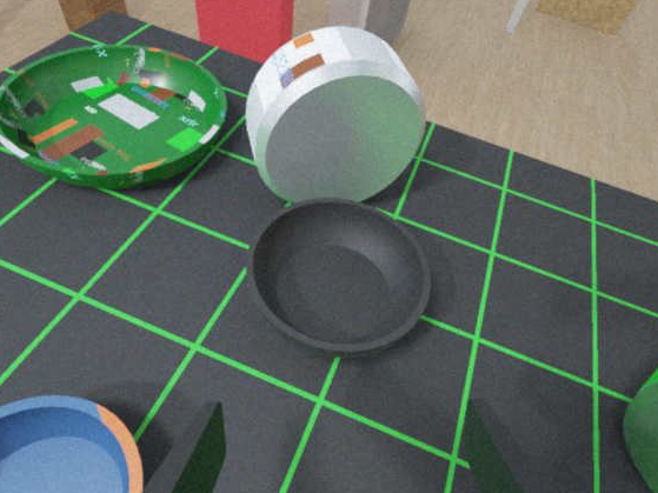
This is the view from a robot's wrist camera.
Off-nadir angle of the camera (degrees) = 39 degrees
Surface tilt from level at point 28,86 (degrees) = 67 degrees
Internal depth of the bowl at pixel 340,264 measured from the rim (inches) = 0.8 in
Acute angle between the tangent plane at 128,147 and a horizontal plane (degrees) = 0 degrees
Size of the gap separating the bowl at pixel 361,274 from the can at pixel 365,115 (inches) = 0.5 in
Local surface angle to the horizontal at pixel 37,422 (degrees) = 67 degrees
